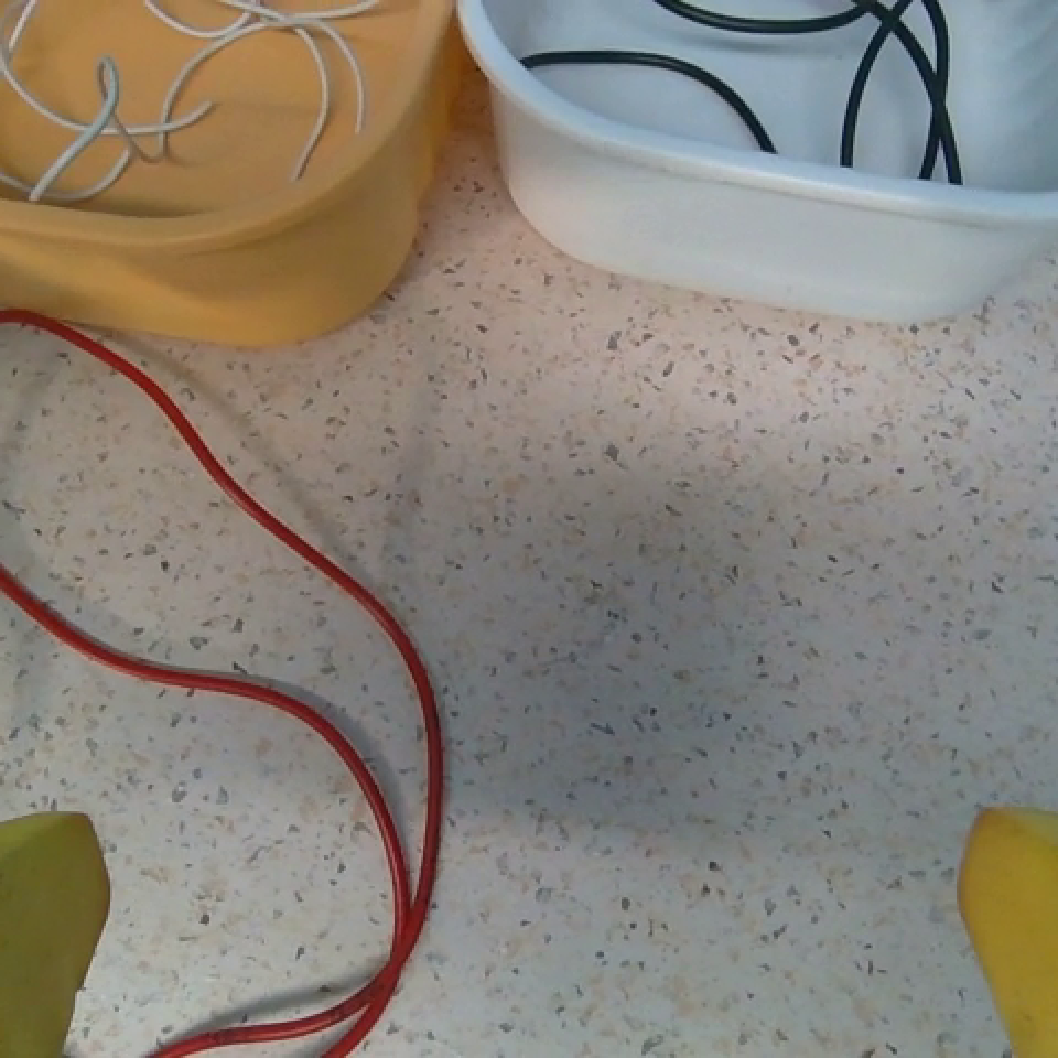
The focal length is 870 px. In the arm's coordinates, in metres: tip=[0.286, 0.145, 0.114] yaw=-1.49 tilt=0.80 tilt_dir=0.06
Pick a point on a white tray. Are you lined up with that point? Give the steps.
White tray: pixel (803, 221)
Where the gripper would land if lowered straight down: (521, 850)
Gap right in the picture ≈ 0.060 m
Gap up in the picture ≈ 0.125 m
Picture right, in the arm's axes = (cos(yaw), sin(yaw)) = (cos(-1.49), sin(-1.49)) = (0.081, -0.997)
Picture up, in the arm's axes = (-sin(yaw), cos(yaw)) = (0.997, 0.081)
Move = gap right * picture right + gap up * picture up = 0.060 * (0.081, -0.997) + 0.125 * (0.997, 0.081) = (0.129, -0.050) m
New position = tip + move = (0.286, 0.145) + (0.129, -0.050) = (0.415, 0.095) m
Distance to move = sqrt(0.129^2 + (-0.050)^2) = 0.138 m
Lined up (within 0.02 m)? 0.138 >= 0.02, so no
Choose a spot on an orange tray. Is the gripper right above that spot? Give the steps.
Orange tray: pixel (142, 267)
Where the gripper would land if lowered straight down: (521, 850)
Gap right in the picture ≈ -0.075 m
Gap up in the picture ≈ 0.109 m
Picture right, in the arm's axes = (cos(yaw), sin(yaw)) = (cos(-1.49), sin(-1.49)) = (0.081, -0.997)
Picture up, in the arm's axes = (-sin(yaw), cos(yaw)) = (0.997, 0.081)
Move = gap right * picture right + gap up * picture up = -0.075 * (0.081, -0.997) + 0.109 * (0.997, 0.081) = (0.103, 0.084) m
New position = tip + move = (0.286, 0.145) + (0.103, 0.084) = (0.389, 0.229) m
Distance to move = sqrt(0.103^2 + 0.084^2) = 0.133 m
Lined up (within 0.02 m)? 0.133 >= 0.02, so no
